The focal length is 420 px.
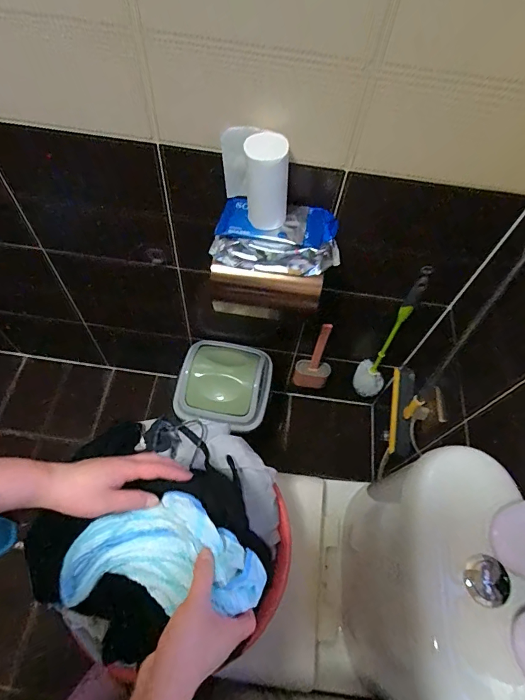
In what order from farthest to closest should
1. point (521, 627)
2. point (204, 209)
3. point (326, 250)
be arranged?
point (204, 209) > point (326, 250) > point (521, 627)

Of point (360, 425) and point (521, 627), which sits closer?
point (521, 627)

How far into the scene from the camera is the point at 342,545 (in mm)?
802

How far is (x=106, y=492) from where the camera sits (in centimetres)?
44.1

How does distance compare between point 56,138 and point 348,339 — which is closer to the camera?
point 56,138

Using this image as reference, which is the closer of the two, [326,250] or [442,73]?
[442,73]

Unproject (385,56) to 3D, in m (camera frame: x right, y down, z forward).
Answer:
(0.152, -0.362, 0.515)

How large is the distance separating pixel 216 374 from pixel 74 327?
49.0 cm

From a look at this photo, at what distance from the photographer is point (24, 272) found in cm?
101.1

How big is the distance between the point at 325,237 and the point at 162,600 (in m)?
0.562

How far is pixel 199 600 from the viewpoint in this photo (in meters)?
0.391

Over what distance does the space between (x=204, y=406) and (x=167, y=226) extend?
431 mm

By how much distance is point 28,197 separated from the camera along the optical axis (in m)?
0.825

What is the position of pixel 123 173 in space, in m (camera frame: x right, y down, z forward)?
(-0.248, -0.315, 0.742)

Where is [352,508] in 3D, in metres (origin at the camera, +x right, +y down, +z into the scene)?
(0.179, 0.315, 0.826)

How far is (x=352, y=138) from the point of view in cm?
61.5

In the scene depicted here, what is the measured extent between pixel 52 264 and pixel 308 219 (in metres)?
0.635

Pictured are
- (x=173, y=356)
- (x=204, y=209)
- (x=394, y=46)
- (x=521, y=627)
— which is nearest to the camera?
(x=521, y=627)

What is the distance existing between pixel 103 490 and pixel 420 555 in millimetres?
445

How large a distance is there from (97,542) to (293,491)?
0.418 m

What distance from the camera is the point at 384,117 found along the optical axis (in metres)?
0.589

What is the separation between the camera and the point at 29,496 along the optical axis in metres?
0.395

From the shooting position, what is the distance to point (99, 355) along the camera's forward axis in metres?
1.364
